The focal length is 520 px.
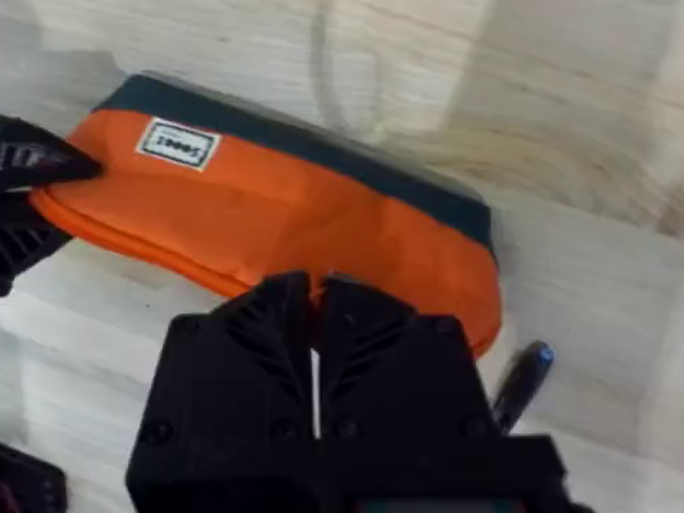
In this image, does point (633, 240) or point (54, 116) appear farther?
point (54, 116)

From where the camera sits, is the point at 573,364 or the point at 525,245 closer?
the point at 525,245

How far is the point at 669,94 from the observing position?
23.2 centimetres

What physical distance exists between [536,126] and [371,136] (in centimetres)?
7.8

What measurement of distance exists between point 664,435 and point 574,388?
58 millimetres

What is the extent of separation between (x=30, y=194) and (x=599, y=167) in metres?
0.264

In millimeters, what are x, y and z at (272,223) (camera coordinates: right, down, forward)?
(-30, -15, 225)

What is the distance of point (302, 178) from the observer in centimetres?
23.7

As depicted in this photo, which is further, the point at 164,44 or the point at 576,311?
the point at 576,311

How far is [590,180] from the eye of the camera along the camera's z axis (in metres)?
0.256

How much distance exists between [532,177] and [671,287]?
0.091 m

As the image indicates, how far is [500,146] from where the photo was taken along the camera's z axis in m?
0.257

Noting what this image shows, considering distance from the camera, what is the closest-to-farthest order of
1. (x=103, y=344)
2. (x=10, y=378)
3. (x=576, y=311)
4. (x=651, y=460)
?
(x=576, y=311), (x=651, y=460), (x=103, y=344), (x=10, y=378)

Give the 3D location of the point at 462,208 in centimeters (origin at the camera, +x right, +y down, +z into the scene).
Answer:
(5.8, -2.3, 25.6)

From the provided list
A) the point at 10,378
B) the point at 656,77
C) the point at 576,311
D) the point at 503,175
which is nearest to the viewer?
the point at 656,77

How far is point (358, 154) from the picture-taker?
0.264 metres

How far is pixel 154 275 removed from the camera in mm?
344

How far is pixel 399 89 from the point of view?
10.00 inches

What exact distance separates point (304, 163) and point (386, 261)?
0.061 metres

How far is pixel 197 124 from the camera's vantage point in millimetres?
250

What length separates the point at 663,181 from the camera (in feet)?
0.819

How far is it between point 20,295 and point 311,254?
282mm

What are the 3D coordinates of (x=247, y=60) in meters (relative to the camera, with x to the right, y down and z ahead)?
(-0.049, -0.100, 0.263)
